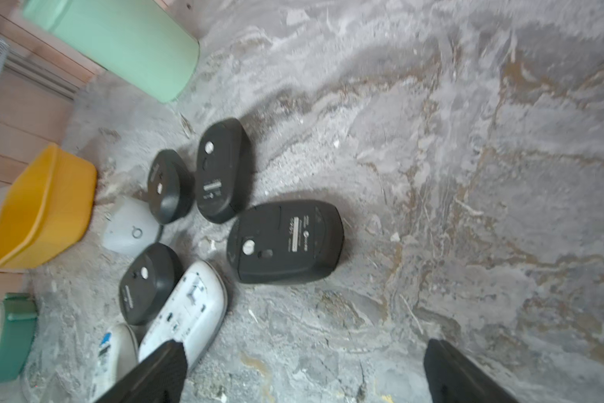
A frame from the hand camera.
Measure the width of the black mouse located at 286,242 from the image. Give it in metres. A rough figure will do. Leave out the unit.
0.06
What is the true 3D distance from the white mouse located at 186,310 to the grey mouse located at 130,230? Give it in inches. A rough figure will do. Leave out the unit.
5
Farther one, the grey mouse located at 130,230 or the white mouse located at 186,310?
grey mouse
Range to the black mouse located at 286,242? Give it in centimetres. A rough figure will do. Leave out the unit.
19
